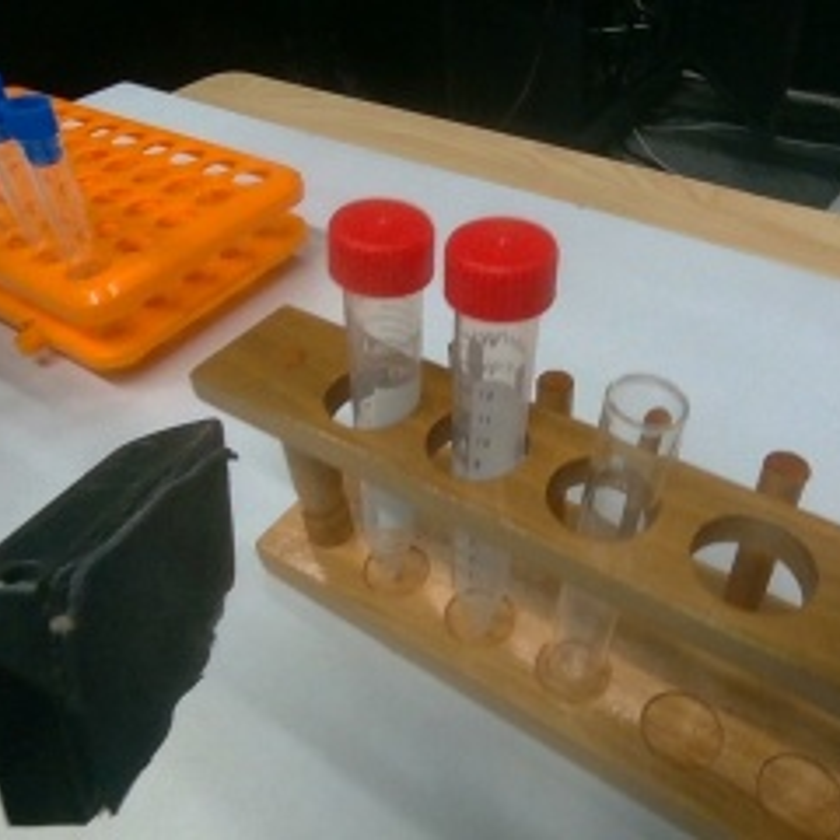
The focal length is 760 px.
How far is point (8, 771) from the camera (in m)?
0.063
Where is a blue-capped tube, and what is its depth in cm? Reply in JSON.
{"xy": [26, 110], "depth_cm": 25.1}
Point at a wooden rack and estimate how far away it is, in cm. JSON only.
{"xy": [764, 726], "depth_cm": 18.8}
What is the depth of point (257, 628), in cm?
23.3
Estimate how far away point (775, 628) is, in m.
0.130
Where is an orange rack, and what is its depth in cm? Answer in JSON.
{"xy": [197, 229], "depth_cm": 31.8}
